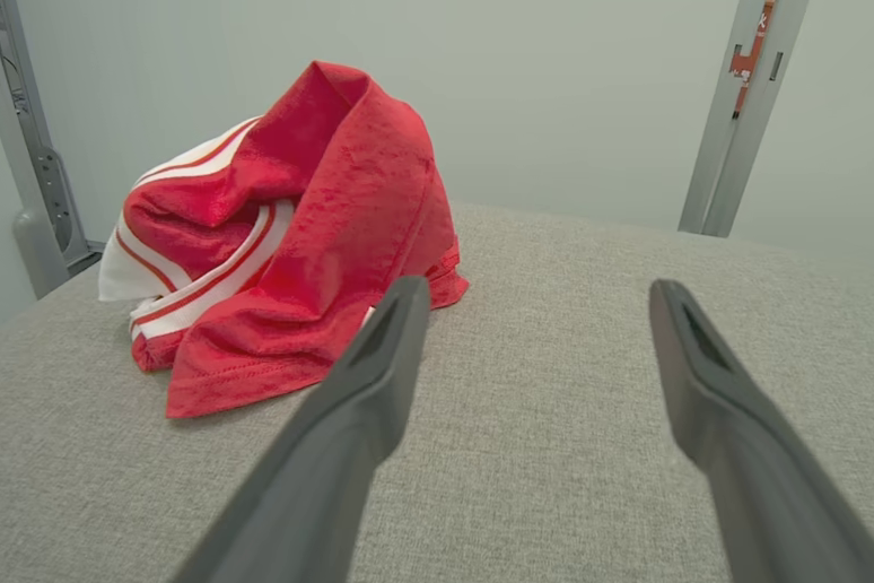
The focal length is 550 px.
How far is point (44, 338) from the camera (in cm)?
30.1
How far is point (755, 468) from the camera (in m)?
0.068
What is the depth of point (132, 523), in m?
0.206
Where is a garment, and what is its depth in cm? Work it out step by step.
Pixel: (272, 229)
Edges: (131, 328), (432, 154)
Apparent size = √((432 - 131)² + (328 - 154)²) = 348 px
Actual size ≈ 16.8 cm
Depth = focal length · actual size / apparent size = 550 · 16.8 / 348 = 26.6 cm
